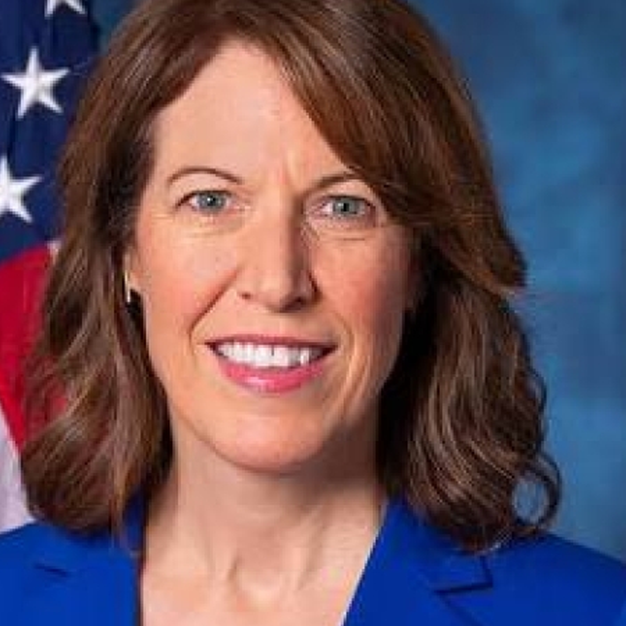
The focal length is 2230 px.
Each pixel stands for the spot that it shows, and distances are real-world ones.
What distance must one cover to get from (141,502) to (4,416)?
3.25 feet

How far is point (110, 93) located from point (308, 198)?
0.31 metres

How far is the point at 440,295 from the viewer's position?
2743 millimetres

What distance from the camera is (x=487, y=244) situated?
2.67 metres

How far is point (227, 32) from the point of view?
2569mm

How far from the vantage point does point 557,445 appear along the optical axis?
5.05m

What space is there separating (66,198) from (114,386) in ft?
0.86

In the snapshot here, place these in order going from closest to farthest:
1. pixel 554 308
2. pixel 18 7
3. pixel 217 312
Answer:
pixel 217 312 < pixel 18 7 < pixel 554 308

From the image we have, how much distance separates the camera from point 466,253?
105 inches

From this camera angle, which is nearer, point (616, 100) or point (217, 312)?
point (217, 312)

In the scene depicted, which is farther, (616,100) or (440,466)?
(616,100)

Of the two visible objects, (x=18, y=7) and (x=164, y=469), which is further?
(x=18, y=7)

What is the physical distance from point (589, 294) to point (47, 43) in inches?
63.2

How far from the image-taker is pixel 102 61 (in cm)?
269

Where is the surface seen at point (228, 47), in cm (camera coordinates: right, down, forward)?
(-10, -30, 257)

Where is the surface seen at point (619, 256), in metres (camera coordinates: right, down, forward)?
(0.68, -0.12, 4.96)

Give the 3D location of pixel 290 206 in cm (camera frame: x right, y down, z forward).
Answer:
(-3, -12, 249)

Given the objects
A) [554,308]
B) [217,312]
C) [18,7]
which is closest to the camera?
[217,312]

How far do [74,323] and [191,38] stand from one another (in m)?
0.50

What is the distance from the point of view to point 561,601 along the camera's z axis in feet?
8.52

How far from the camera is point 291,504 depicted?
2.68m

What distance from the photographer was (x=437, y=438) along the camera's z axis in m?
2.76

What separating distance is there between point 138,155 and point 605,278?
2469 mm
